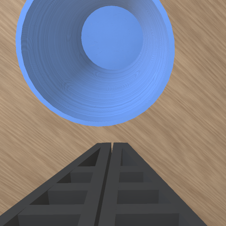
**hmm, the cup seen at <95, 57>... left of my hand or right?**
left

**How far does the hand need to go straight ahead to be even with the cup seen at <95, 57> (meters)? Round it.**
0.17 metres

